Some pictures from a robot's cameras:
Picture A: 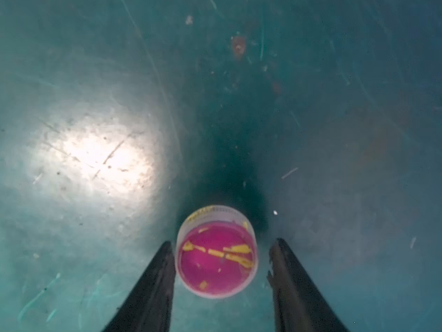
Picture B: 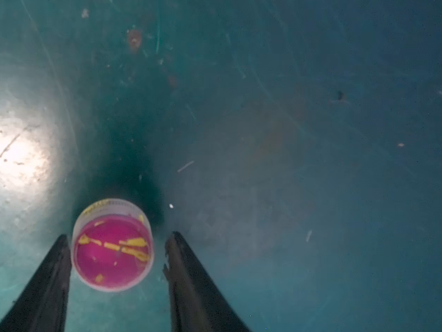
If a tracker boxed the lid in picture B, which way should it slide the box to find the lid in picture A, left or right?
right
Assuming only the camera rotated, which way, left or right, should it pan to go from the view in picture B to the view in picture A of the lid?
left
